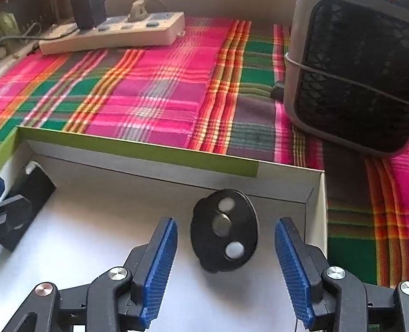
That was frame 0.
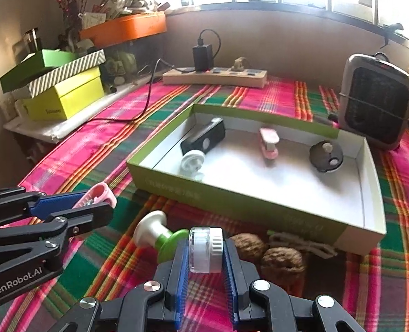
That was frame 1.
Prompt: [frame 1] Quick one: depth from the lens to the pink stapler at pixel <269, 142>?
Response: roughly 22.3 cm

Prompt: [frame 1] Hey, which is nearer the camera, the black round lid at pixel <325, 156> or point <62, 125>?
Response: the black round lid at pixel <325, 156>

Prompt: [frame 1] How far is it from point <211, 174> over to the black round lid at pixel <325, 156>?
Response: roughly 13.2 cm

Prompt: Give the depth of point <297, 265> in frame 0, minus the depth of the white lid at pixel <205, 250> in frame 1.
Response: -2.3 cm

